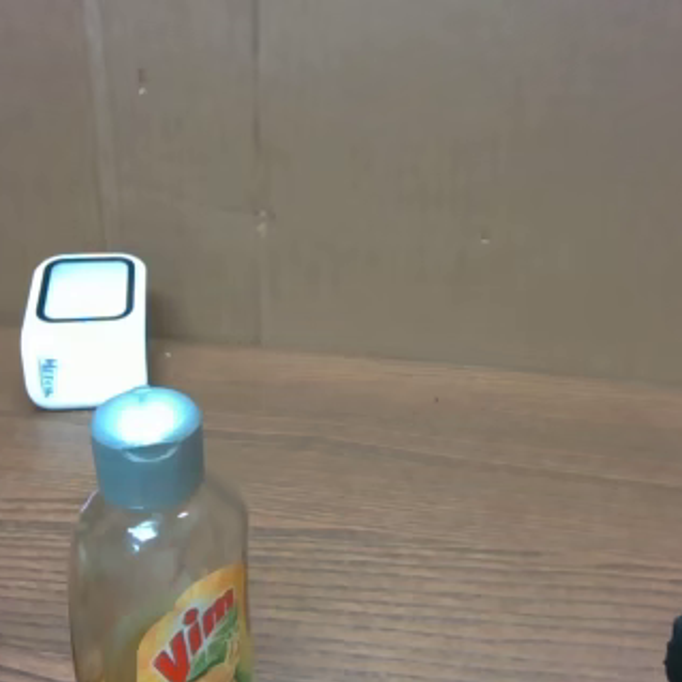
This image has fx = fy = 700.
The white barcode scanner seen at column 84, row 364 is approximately 88 millimetres in width.
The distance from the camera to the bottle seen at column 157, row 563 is 198 millimetres.
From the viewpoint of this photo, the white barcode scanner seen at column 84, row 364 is 514 millimetres away.
